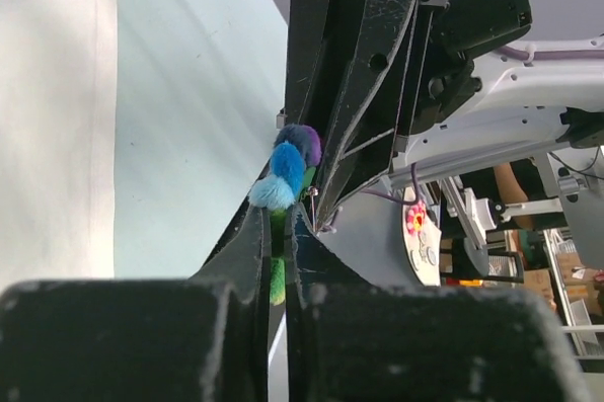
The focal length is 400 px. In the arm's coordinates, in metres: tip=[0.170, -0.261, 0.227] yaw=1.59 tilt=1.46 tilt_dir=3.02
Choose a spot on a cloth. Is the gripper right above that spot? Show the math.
Cloth: pixel (38, 12)
Spot straight below the gripper: (28, 286)
Offset right in the picture: about -0.058 m (measured parallel to the ground, though from here the point appears right of the landing spot)
Offset up in the picture: about 0.214 m
Picture right, in the arm's axes = (cos(yaw), sin(yaw)) = (cos(1.59), sin(1.59)) = (-0.019, 1.000)
Picture up, in the arm's axes = (-sin(yaw), cos(yaw)) = (-1.000, -0.019)
Move = offset right * picture right + offset up * picture up = -0.058 * (-0.019, 1.000) + 0.214 * (-1.000, -0.019) = (-0.213, -0.062) m
Target = tip + move = (0.170, -0.261) + (-0.213, -0.062) = (-0.043, -0.323) m
Distance to move = sqrt((-0.213)^2 + (-0.062)^2) = 0.222 m
Lined up (within 0.02 m)? 0.222 >= 0.02, so no
